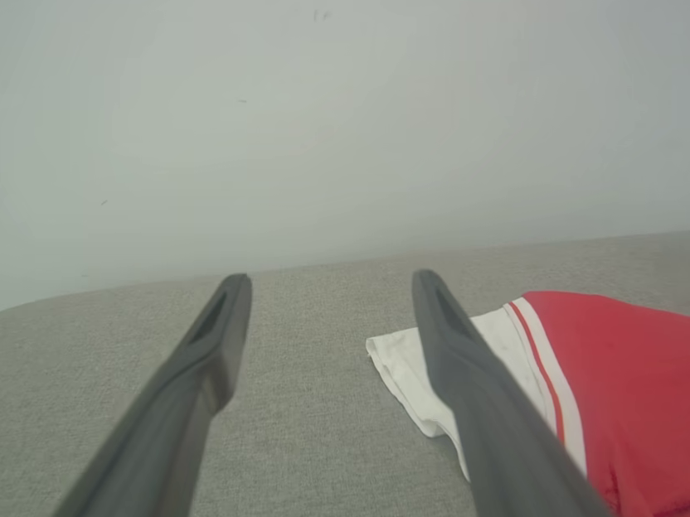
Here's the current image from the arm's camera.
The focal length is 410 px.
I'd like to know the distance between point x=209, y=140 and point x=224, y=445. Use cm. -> 40.8
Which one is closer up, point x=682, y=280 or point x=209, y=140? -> point x=682, y=280
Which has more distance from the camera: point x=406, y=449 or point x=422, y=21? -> point x=422, y=21
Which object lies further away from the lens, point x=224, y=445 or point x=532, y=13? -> point x=532, y=13
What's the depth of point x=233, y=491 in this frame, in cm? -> 21.4
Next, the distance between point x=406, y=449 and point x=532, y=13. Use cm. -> 55.0
